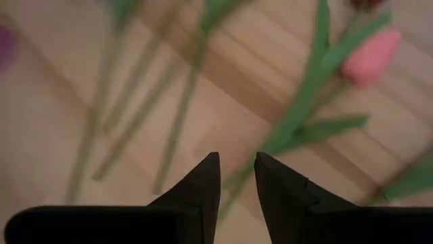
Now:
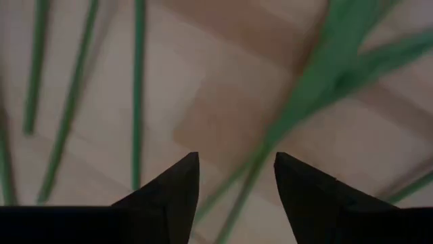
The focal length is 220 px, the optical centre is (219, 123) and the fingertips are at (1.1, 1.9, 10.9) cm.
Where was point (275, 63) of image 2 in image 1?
[262, 117]
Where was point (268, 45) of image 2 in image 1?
[259, 106]
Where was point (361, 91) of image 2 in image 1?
[315, 145]
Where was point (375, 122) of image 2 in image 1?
[323, 166]
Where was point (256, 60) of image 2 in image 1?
[250, 113]
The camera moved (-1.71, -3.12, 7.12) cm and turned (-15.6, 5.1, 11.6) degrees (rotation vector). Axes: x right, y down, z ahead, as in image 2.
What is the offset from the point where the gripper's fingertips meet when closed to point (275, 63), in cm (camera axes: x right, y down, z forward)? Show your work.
In image 1: (262, 117)
Lens distortion: small
Without the rotation = (262, 117) rotated by (15.6, -5.1, -11.6) degrees = (235, 49)
Shift in x = 235 - 275 = -40 px
Pixels from centre = 235 - 219 = 16 px
Depth = (focal length * move right - pixels from centre * move ahead) / shift = (220 * (-1.71) - 16 * 7.12) / (-40) = (-376.2 - 113.92) / (-40) = -490.12 / (-40) = 12.3 cm
Right of the camera = (x - centre x) * depth / focal length = (275 - 219) * 12.3 / 220 = 3.1 cm
Down from the camera = (y - centre y) * depth / focal length = (63 - 123) * 12.3 / 220 = -3.4 cm
Offset = (right, down, depth) - fingertips = (3.1, -3.4, 12.3) - (1.1, 1.9, 10.9) = (2.0, -5.3, 1.4) cm
Is that point where the fingertips would close? no
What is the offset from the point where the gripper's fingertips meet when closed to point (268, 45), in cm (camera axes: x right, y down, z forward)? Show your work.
In image 1: (259, 106)
Lens distortion: small
Without the rotation = (259, 106) rotated by (15.6, -5.1, -11.6) degrees = (230, 37)
Shift in x = 230 - 268 = -38 px
Pixels from centre = 230 - 219 = 11 px
Depth = (focal length * move right - pixels from centre * move ahead) / shift = (220 * (-1.71) - 11 * 7.12) / (-38) = (-376.2 - 78.32) / (-38) = -454.52 / (-38) = 12.0 cm
Right of the camera = (x - centre x) * depth / focal length = (268 - 219) * 12.0 / 220 = 2.7 cm
Down from the camera = (y - centre y) * depth / focal length = (45 - 123) * 12.0 / 220 = -4.3 cm
Offset = (right, down, depth) - fingertips = (2.7, -4.3, 12.0) - (1.1, 1.9, 10.9) = (1.6, -6.2, 1.1) cm
Is that point where the fingertips would close? no
